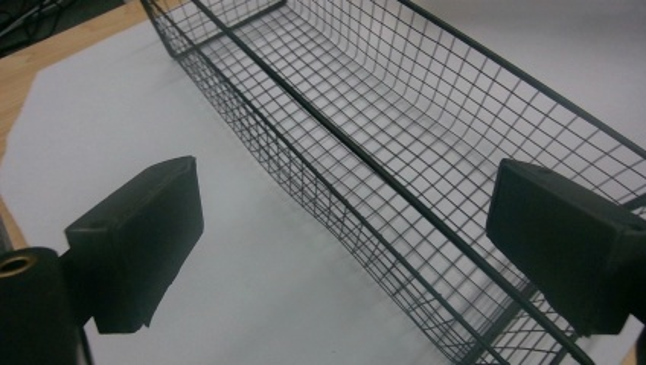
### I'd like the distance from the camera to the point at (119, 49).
Roughly 13.7 in.

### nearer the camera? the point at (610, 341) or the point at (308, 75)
That's the point at (610, 341).

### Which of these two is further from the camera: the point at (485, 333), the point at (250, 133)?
The more distant is the point at (250, 133).

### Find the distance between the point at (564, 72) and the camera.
12.7 in or so.

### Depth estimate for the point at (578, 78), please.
Roughly 12.5 in from the viewpoint.

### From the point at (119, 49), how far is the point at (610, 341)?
Roughly 19.2 in.

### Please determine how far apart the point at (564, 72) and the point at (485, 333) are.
It comes to 10.6 in.

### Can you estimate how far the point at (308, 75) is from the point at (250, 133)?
It's about 3.4 in.

